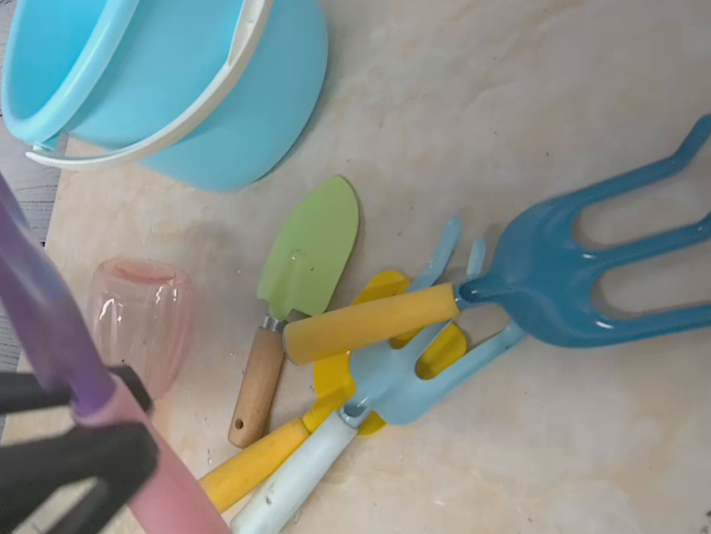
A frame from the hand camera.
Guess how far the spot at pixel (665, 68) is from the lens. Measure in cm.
28.4 centimetres
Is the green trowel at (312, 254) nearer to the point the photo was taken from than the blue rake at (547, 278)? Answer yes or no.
No
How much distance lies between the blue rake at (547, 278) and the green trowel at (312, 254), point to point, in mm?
143 millimetres
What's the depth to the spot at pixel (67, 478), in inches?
4.6 inches
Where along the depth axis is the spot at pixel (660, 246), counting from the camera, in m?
0.262 metres
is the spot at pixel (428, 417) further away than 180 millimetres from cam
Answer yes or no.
Yes
